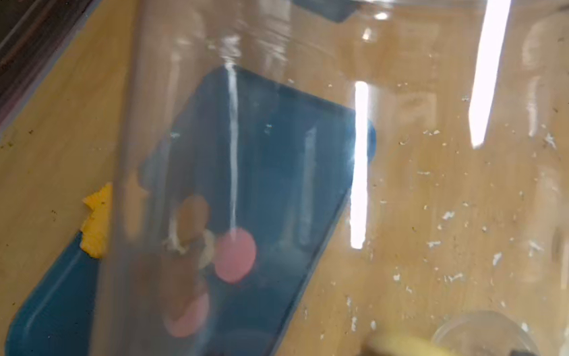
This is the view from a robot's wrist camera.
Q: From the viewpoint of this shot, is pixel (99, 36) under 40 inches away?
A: yes
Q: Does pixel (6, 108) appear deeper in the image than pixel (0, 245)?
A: yes
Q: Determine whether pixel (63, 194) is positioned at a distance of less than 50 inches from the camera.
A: yes
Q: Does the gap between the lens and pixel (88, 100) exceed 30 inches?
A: no
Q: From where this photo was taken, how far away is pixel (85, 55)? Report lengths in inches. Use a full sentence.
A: The camera is separated from pixel (85, 55) by 23.0 inches.
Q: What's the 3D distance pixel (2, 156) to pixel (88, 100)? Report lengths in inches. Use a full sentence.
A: From pixel (2, 156) to pixel (88, 100) it is 4.0 inches.
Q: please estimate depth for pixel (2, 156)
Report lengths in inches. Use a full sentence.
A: From the lens, pixel (2, 156) is about 21.6 inches away.
